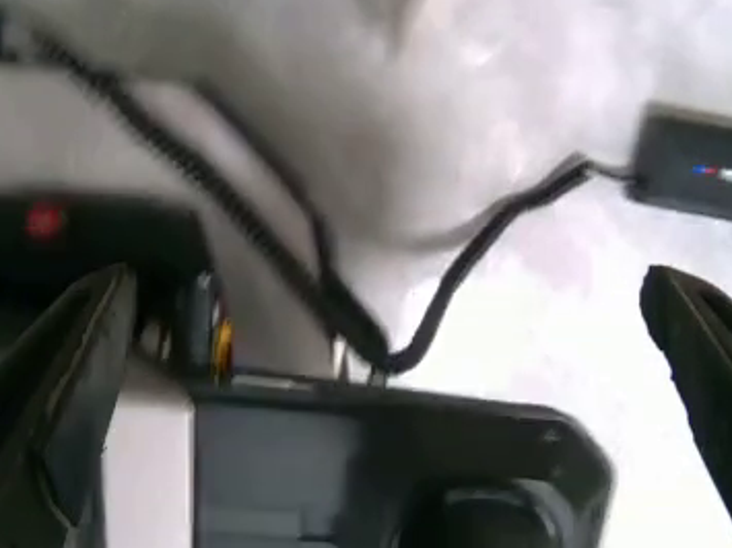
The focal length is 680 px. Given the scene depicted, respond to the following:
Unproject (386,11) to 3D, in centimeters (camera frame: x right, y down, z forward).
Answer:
(2.1, -29.1, 75.9)

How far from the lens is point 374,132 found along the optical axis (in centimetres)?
78.9

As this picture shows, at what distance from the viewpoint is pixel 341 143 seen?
2.594 feet

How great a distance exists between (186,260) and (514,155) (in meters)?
0.403

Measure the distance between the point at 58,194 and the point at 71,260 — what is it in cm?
5.6

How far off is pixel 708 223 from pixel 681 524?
1.268ft

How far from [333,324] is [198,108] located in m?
0.214

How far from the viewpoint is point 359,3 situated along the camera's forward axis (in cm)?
75.9

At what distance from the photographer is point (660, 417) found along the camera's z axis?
2.720 feet

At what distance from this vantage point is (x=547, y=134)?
77.2 centimetres

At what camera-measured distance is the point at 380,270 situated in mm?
803

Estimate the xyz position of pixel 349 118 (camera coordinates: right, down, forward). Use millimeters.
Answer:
(-21, -179, 784)

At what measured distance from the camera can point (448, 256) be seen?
80.4 centimetres

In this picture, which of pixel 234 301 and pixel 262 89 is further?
pixel 262 89

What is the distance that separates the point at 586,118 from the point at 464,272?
219 millimetres

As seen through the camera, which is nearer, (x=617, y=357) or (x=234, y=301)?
(x=234, y=301)

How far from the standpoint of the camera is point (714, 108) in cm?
76.7

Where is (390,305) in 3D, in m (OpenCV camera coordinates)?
(0.027, 0.039, 0.809)

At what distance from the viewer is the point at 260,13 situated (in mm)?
760

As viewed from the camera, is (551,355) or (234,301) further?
(551,355)

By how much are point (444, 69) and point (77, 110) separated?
402mm
